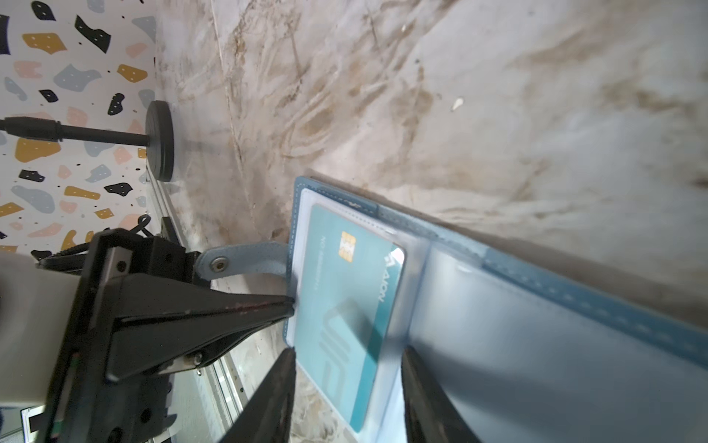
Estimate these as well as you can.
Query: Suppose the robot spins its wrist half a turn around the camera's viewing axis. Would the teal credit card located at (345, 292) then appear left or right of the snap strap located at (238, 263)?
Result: Left
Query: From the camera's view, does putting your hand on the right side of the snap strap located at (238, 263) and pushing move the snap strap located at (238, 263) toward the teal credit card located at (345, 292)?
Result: No
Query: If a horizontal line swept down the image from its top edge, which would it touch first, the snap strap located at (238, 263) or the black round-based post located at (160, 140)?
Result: The black round-based post
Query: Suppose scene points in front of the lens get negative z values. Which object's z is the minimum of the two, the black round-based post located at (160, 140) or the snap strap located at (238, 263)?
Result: The black round-based post
